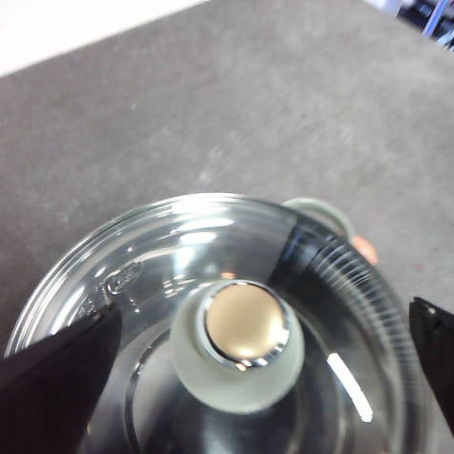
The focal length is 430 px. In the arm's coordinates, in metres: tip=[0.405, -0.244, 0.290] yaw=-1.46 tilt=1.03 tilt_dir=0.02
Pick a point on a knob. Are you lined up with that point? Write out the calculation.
Knob: pixel (245, 326)
Where the gripper would land if it went straight down: (236, 407)
Error right in the picture ≈ 0.000 m
Error up in the picture ≈ 0.030 m
Picture right, in the arm's axes = (cos(yaw), sin(yaw)) = (cos(-1.46), sin(-1.46)) = (0.111, -0.994)
Picture up, in the arm's axes = (-sin(yaw), cos(yaw)) = (0.994, 0.111)
Move = error right * picture right + error up * picture up = 0.000 * (0.111, -0.994) + 0.030 * (0.994, 0.111) = (0.030, 0.003) m
New position = tip + move = (0.405, -0.244) + (0.030, 0.003) = (0.435, -0.241) m
Distance to move = sqrt(0.030^2 + 0.003^2) = 0.030 m
Lined up (within 0.02 m)? 0.030 >= 0.02, so no
